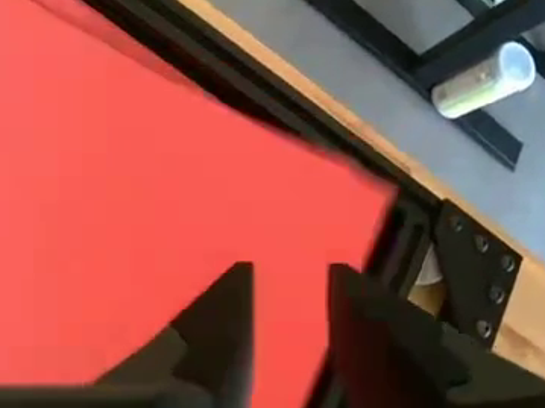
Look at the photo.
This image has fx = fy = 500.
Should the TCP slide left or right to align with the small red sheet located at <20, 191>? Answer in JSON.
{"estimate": "left"}

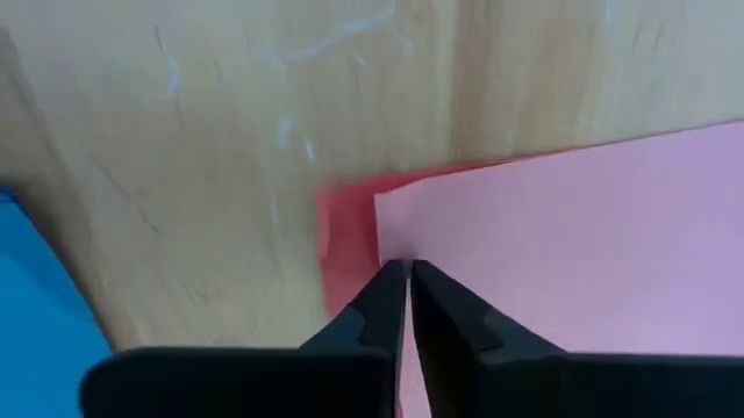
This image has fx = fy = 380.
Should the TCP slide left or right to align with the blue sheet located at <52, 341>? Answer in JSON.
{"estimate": "left"}

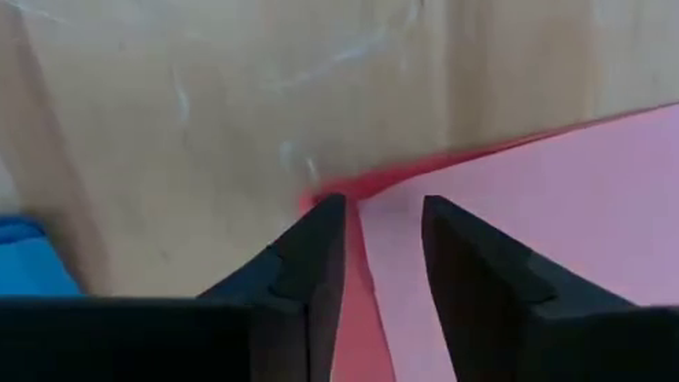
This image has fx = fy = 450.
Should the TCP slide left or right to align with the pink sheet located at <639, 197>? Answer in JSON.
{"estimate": "right"}

